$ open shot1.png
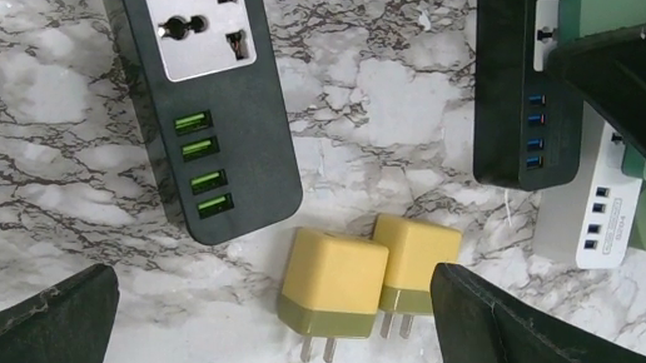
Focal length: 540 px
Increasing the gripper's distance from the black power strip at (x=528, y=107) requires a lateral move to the left.
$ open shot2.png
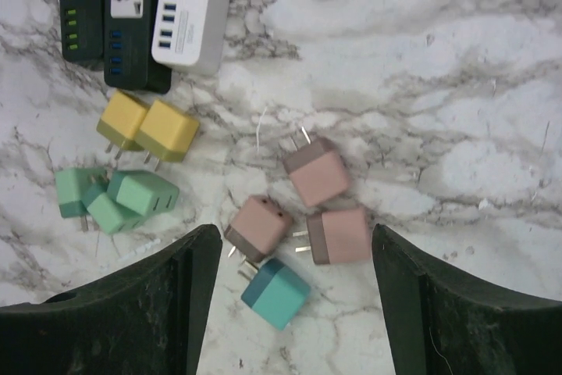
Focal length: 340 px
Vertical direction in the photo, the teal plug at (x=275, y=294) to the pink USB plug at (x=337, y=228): up.
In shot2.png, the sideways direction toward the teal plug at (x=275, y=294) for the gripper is left.
